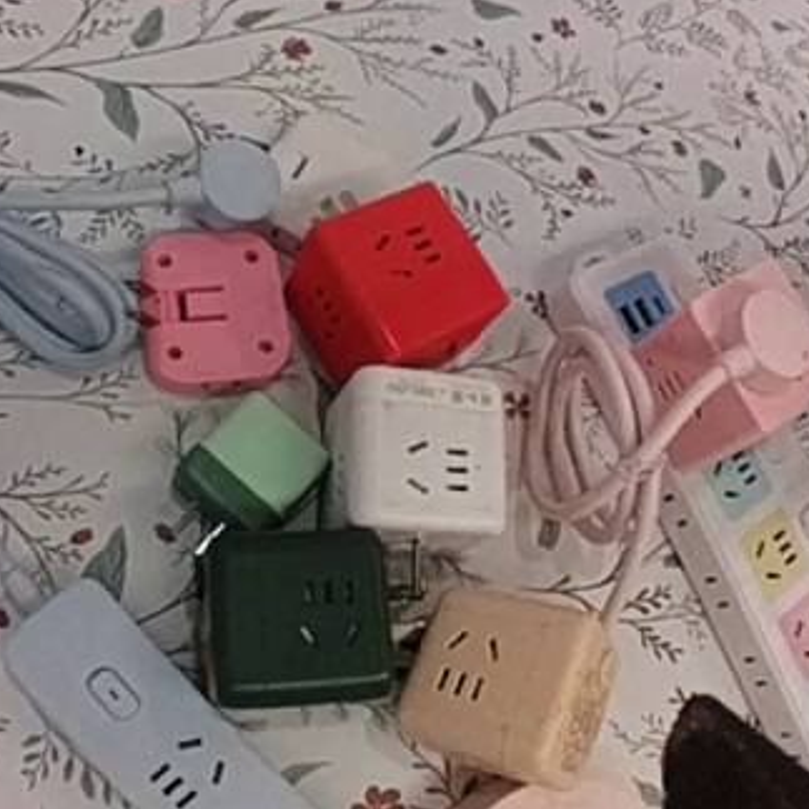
1. After mirroring the image left-to-right, would the white power strip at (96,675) sit to the left or right of the white plug at (412,437)?
right
2. Suppose the white power strip and a cup placed at the exact middle of the image trade positions. Which way does the cup travel, right or left?
left
3. If someone meant to list the pink cube plug at (216,336) and the white plug at (412,437) from right to left but mistakenly went left to right, which would they name first, the pink cube plug at (216,336) or the white plug at (412,437)?
the pink cube plug
4. If you convert top-origin pixel y to y-up coordinates using y' = height - y, which has the smaller y', the pink cube plug at (216,336) or the white power strip?
the white power strip
5. Is the pink cube plug at (216,336) lost if only the right half of the frame is kept?
yes
